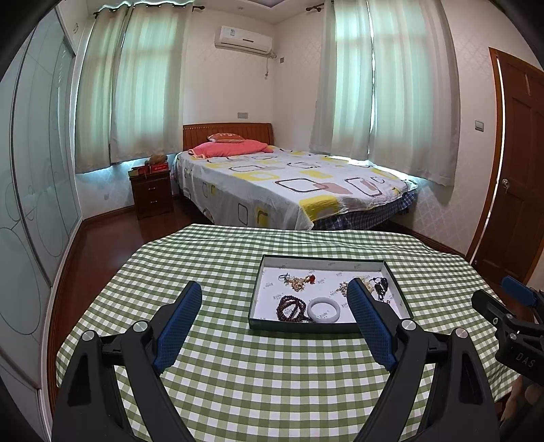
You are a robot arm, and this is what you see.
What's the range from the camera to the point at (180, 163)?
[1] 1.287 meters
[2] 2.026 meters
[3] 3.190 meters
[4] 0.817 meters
[2]
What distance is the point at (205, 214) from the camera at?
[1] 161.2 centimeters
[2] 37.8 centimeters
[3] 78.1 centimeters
[1]
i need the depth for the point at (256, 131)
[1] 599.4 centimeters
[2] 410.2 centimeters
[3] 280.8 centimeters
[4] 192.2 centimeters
[3]
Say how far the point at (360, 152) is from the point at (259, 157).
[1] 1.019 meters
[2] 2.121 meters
[1]
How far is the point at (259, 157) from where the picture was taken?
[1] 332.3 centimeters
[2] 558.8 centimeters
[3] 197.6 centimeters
[3]
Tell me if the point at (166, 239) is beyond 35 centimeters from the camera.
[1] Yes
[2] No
[1]
